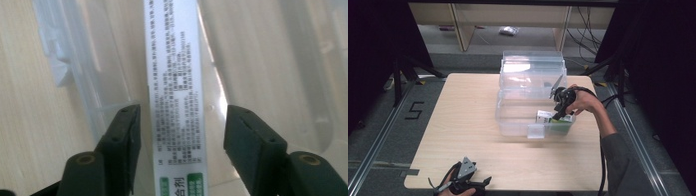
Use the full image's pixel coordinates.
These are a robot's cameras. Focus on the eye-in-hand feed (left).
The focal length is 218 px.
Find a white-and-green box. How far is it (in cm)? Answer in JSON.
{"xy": [174, 87], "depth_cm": 10.7}
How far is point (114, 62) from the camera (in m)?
0.202
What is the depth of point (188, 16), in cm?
10.5
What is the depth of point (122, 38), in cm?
20.1
